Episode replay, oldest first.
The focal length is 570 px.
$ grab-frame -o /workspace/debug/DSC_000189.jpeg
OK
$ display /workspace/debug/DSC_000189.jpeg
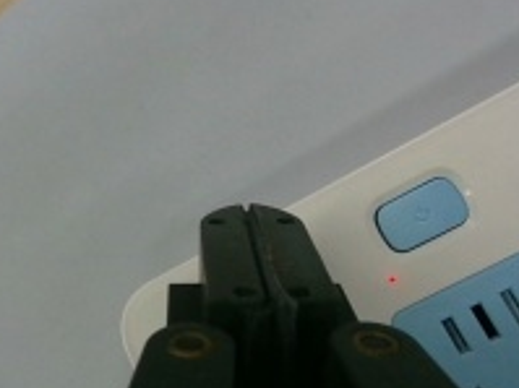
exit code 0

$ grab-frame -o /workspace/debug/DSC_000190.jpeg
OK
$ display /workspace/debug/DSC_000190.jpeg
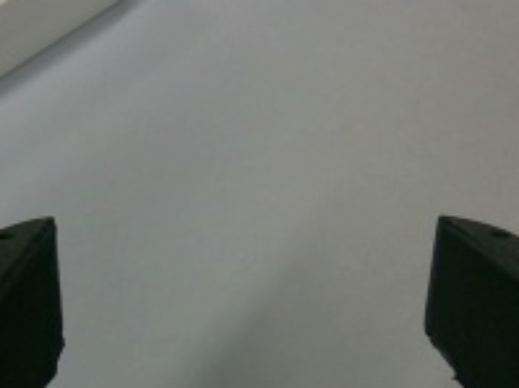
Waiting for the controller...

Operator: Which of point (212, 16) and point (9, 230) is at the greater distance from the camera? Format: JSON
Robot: {"estimate": "point (212, 16)"}
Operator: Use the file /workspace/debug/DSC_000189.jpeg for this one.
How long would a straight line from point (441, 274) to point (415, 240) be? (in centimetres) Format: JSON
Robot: {"estimate_cm": 0.9}
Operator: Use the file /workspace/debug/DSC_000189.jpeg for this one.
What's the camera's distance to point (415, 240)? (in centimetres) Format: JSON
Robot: {"estimate_cm": 12.4}
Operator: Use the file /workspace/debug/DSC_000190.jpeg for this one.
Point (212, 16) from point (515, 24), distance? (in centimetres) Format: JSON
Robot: {"estimate_cm": 11.0}
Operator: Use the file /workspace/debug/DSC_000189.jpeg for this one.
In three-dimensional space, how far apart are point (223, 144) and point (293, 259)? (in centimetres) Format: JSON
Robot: {"estimate_cm": 8.3}
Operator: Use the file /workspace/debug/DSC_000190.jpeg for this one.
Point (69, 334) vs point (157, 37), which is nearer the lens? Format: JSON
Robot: {"estimate": "point (69, 334)"}
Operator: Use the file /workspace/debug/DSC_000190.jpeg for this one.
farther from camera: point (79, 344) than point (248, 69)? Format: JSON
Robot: {"estimate": false}
